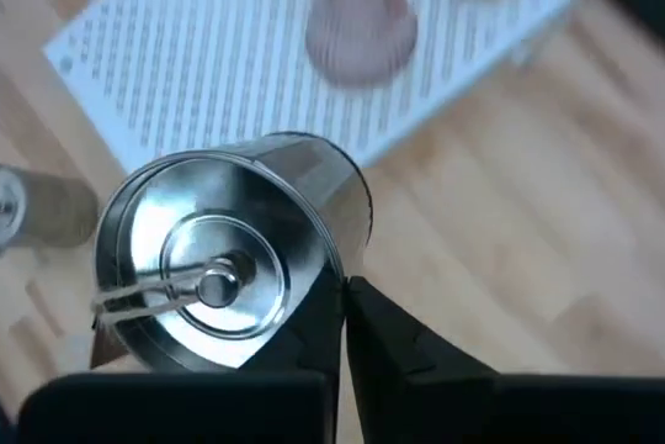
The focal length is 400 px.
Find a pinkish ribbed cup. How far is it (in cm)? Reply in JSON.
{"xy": [360, 30], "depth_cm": 25.1}
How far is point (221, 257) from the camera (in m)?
0.12
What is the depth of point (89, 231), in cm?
42.6
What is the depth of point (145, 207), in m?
0.13
